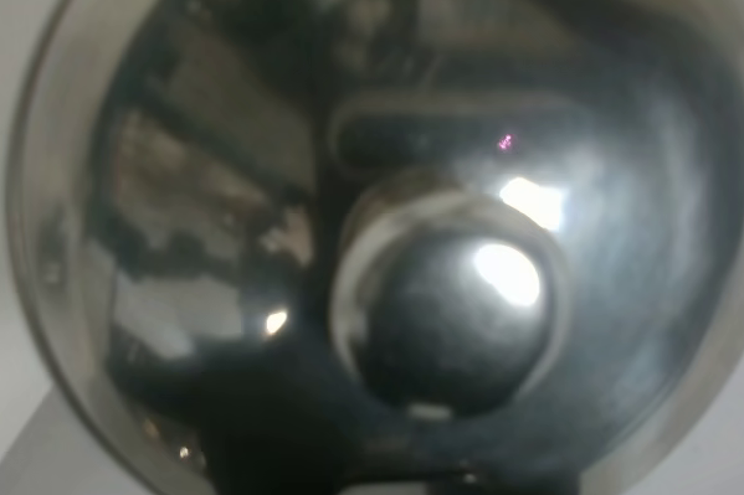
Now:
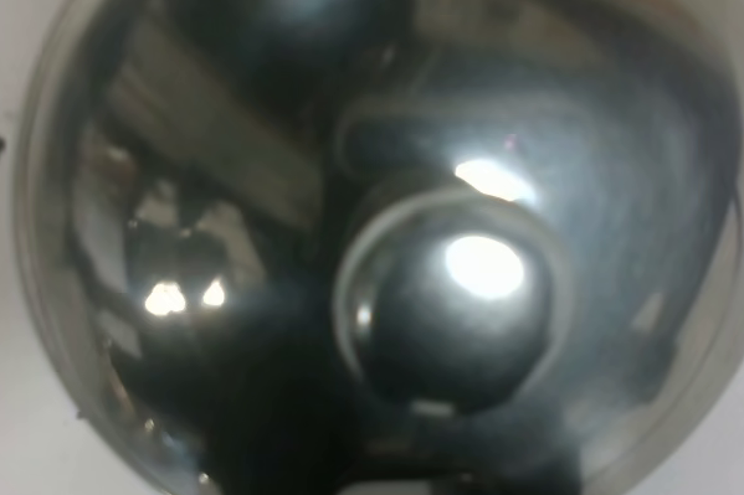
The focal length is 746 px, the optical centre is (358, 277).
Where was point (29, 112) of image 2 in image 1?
out of view
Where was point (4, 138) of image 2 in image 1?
out of view
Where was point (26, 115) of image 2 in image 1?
out of view
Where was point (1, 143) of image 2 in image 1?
out of view
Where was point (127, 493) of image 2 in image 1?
out of view
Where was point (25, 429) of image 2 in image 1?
out of view
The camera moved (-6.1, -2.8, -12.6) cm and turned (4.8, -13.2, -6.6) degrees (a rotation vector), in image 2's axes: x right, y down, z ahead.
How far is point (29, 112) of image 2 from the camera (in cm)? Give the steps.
Same point in image 1: out of view, so can't triangulate
Depth ≈ 16.5 cm
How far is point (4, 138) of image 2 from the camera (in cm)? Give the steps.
Same point in image 1: out of view, so can't triangulate
Depth ≈ 17.1 cm
